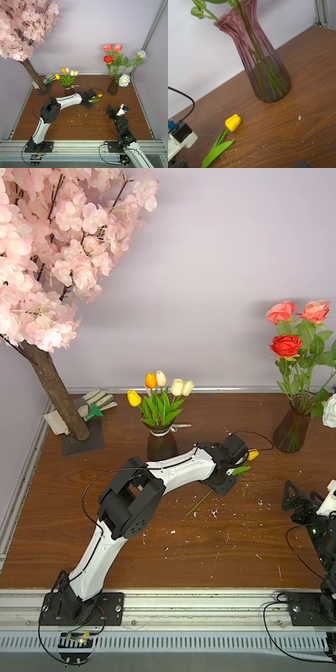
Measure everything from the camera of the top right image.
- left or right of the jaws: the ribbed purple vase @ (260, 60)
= right
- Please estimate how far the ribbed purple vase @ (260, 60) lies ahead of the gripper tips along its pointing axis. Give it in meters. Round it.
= 0.20
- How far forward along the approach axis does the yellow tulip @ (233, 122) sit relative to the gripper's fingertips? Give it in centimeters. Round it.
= 20
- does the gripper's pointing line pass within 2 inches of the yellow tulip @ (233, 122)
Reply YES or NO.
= NO
